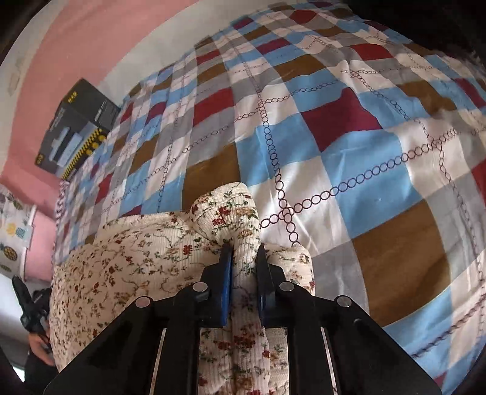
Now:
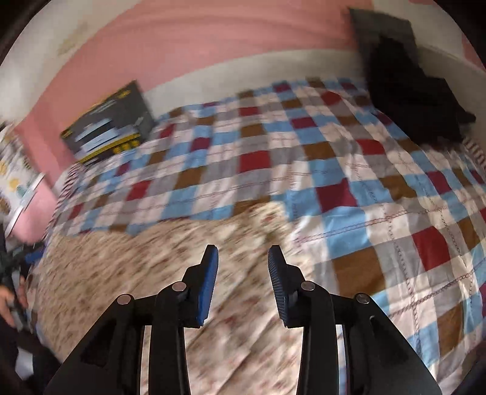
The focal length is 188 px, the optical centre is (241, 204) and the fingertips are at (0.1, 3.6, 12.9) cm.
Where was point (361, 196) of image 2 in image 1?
[381, 112]
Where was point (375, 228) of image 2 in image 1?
[420, 163]
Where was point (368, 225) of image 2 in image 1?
[408, 160]
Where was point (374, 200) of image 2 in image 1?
[404, 116]
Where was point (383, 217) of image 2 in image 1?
[428, 142]
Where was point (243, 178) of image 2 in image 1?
[199, 131]
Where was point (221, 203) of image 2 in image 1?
[173, 174]
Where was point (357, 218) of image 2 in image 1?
[386, 149]
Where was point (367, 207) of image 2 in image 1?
[398, 128]
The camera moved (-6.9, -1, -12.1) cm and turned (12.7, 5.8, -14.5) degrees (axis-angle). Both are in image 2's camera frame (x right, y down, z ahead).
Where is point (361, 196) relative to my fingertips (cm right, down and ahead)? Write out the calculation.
Same point in image 1: (381, 112)
Lens distortion: too large to triangulate
Estimated depth ≈ 27.4 cm
Right of the camera ≈ 20.4 cm
Down from the camera ≈ -1.3 cm
From the fingertips = (right, down, depth) − fingertips = (20.4, -1.3, 27.4) − (0.1, 3.6, 12.9) = (20.3, -4.9, 14.5) cm
Is that point where the fingertips would close? no
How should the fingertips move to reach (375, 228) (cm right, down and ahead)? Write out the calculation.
Same point in image 1: (420, 163)
Lens distortion: too large to triangulate
Estimated depth ≈ 23.4 cm
Right of the camera ≈ 20.6 cm
Down from the camera ≈ 3.7 cm
From the fingertips = (right, down, depth) − fingertips = (20.6, 3.7, 23.4) − (0.1, 3.6, 12.9) = (20.5, 0.1, 10.5) cm
Is that point where the fingertips would close? no
